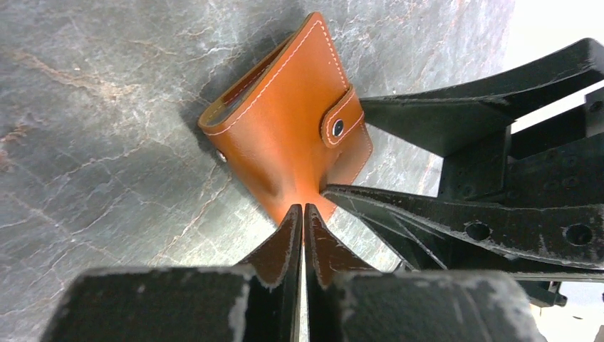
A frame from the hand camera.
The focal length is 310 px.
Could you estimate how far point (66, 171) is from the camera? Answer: about 3.8 inches
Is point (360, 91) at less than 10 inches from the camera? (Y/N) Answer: Y
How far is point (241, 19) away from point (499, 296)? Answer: about 5.2 inches
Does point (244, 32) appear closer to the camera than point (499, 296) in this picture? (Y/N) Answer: N
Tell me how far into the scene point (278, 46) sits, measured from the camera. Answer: about 5.6 inches
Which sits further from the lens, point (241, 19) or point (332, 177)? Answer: point (332, 177)
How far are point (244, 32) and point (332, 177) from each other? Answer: about 3.5 inches
